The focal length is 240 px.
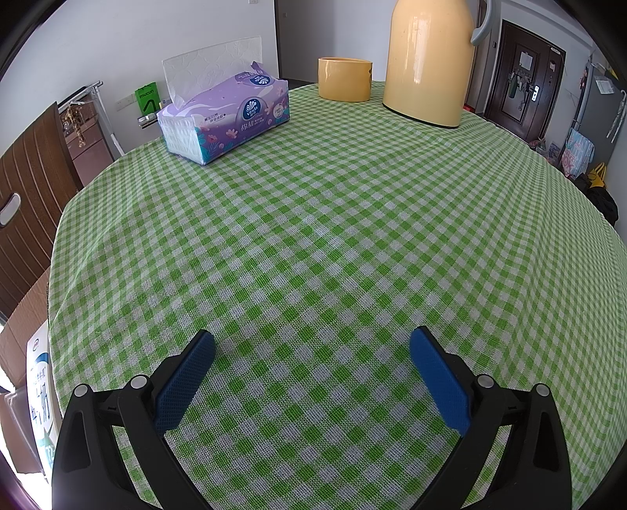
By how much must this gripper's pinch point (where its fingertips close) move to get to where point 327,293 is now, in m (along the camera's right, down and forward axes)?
(0.009, -0.018, 0.001)

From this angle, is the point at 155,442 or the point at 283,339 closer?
the point at 155,442

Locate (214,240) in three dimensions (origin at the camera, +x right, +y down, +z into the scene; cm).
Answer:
(-6.6, -1.5, 15.5)

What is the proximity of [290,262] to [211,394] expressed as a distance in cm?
8.7

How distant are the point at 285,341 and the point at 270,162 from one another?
0.166m

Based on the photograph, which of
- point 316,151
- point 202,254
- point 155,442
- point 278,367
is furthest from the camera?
point 316,151

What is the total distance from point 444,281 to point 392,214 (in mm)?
62

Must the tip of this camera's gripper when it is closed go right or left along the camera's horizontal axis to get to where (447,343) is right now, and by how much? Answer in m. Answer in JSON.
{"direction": "right", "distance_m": 0.074}

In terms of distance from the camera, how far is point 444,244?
151 mm

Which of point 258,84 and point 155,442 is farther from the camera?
point 258,84

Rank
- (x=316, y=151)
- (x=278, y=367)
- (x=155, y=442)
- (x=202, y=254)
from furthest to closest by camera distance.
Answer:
(x=316, y=151) > (x=202, y=254) > (x=278, y=367) > (x=155, y=442)

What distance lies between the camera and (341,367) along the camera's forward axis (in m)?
0.107

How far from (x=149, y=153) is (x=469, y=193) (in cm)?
39.6

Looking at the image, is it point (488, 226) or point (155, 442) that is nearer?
point (155, 442)

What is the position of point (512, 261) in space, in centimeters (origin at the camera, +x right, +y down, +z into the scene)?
(15.9, -0.1, 14.2)

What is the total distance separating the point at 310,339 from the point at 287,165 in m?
0.158

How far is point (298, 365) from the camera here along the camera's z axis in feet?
0.355

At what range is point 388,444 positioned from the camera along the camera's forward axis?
83 millimetres

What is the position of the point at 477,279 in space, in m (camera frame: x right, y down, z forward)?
(0.111, 0.011, 0.134)

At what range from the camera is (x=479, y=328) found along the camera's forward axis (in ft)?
0.373

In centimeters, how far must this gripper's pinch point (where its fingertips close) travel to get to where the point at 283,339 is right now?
2.0

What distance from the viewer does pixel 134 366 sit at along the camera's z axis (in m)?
0.102

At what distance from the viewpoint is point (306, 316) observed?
0.405ft

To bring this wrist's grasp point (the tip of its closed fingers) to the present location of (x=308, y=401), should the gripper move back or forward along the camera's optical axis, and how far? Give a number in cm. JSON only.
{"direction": "back", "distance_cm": 3.3}

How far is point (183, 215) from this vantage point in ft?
0.565

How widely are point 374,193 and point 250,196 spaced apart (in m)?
0.098

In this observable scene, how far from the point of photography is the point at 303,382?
4.06 inches
